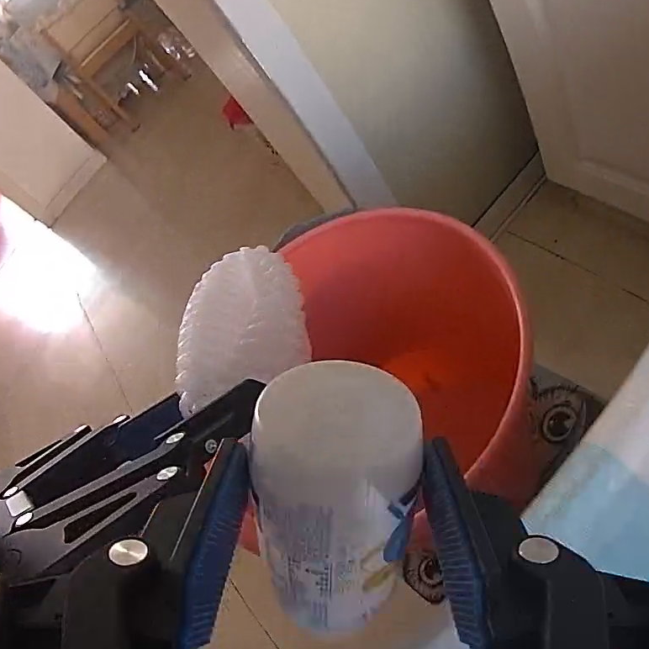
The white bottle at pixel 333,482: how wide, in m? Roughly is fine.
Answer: About 0.03m, judging by the image.
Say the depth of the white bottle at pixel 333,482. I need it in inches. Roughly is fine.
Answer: 4in from the camera.
